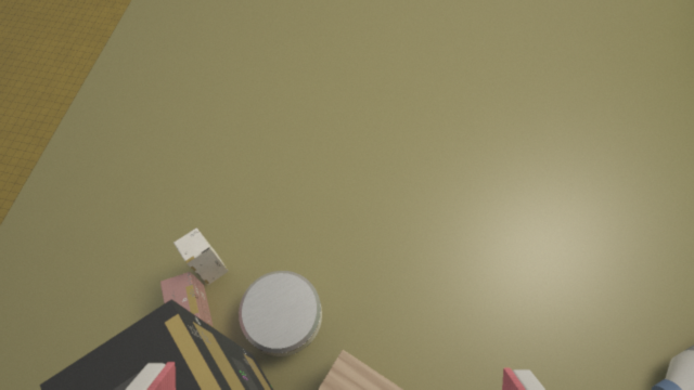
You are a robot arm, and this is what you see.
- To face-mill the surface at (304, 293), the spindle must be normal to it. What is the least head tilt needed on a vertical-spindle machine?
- 0 degrees
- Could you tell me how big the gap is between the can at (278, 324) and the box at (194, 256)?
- 4.0 cm
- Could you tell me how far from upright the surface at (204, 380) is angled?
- 90 degrees
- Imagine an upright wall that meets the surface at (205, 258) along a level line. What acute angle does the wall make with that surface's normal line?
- 89 degrees
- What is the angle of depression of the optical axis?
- 64 degrees
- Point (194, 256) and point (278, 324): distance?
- 10.8 cm
